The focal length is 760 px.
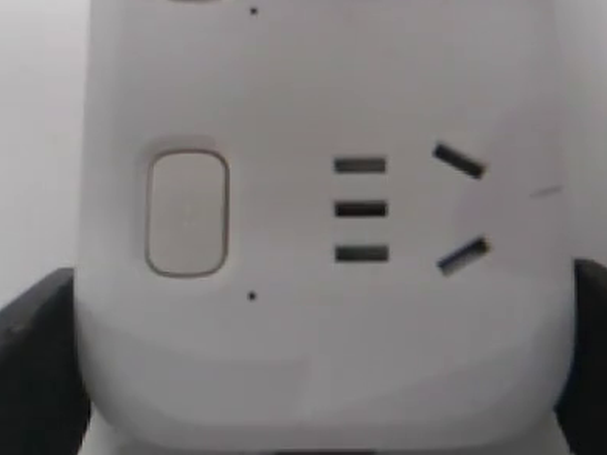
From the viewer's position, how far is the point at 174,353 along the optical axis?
0.107 metres

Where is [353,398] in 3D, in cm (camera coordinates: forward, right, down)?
(10.5, 0.7, 2.3)

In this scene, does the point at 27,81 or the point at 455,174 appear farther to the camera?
the point at 27,81

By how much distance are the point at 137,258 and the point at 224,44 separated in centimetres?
3.4

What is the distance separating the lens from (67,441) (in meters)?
0.114

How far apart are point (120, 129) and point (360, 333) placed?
0.045m

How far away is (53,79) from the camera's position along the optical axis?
14.1 cm

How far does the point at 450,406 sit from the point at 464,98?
4.3 centimetres

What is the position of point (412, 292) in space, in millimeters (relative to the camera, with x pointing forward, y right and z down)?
(107, 15, 9)

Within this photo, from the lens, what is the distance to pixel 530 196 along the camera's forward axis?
0.108 m

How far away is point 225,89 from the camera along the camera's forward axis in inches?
4.41

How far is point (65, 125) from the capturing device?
0.140 m

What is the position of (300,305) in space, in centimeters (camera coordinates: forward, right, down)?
(10.7, 0.0, 1.1)

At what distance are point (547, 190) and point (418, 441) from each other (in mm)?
39

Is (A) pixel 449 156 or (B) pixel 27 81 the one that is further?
(B) pixel 27 81

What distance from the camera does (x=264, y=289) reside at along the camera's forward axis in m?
0.107

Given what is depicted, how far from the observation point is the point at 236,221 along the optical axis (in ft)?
0.357

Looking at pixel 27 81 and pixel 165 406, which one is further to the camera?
pixel 27 81

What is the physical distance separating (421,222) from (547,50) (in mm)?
33

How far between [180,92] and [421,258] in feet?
0.140

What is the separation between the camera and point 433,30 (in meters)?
0.112
